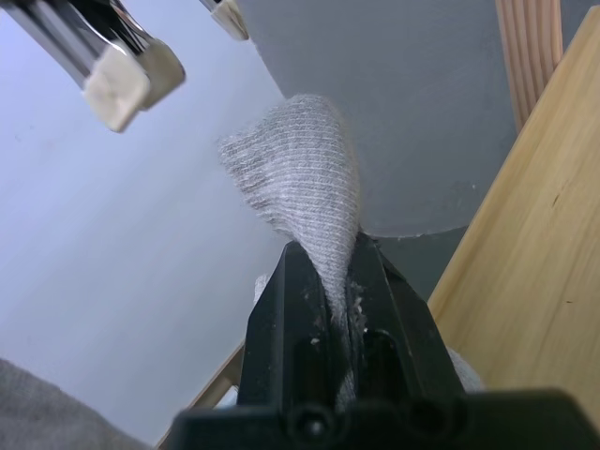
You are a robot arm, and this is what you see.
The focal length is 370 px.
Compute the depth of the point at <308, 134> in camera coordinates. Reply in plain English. I'd estimate 8.5 cm.
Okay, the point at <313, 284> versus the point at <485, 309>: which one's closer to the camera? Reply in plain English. That's the point at <313, 284>.
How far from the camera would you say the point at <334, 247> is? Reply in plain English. Close to 7.5 cm.
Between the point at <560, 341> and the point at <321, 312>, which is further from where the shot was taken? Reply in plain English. I think the point at <560, 341>.
